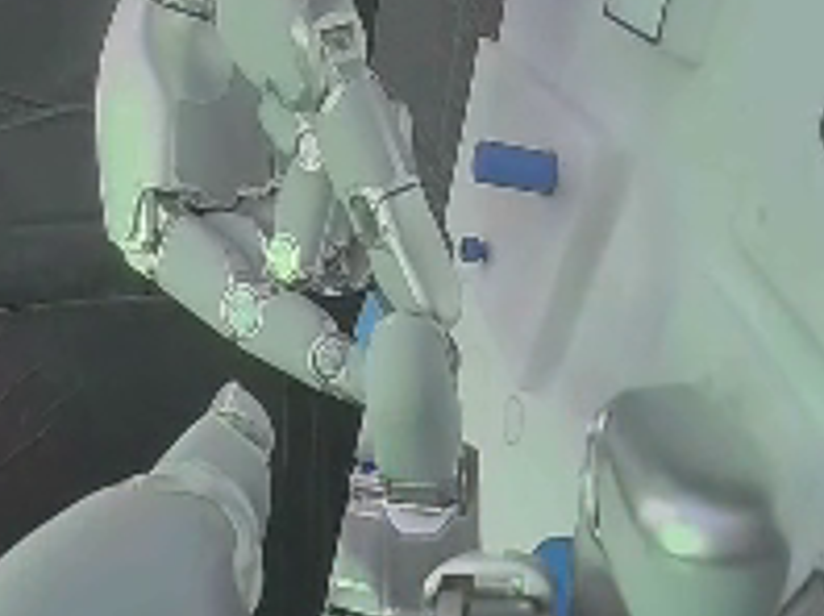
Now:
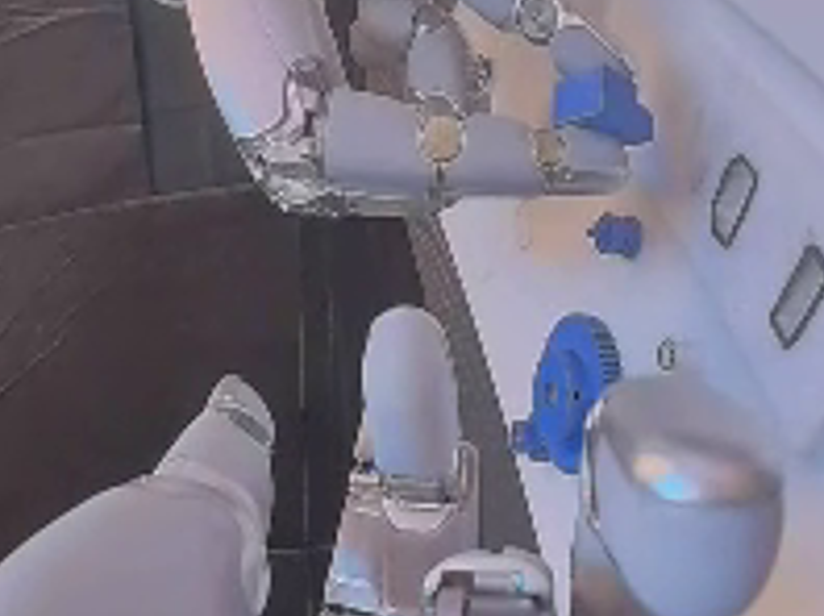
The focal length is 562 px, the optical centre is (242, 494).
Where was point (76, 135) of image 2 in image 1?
[72, 229]
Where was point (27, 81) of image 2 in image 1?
[26, 170]
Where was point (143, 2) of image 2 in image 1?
hidden
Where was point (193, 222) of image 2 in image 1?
[182, 329]
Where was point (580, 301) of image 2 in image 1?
[565, 522]
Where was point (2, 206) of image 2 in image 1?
out of view
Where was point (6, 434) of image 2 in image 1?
out of view
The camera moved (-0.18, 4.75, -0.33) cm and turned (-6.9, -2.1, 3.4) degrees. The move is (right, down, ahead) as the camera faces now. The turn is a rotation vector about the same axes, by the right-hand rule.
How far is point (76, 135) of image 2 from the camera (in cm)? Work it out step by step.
Match in image 1: (72, 229)
Lens distortion: too large to triangulate
Estimated depth: about 110.2 cm
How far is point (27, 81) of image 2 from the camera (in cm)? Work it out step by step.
Match in image 1: (26, 170)
Lens distortion: too large to triangulate
Estimated depth: about 101.5 cm
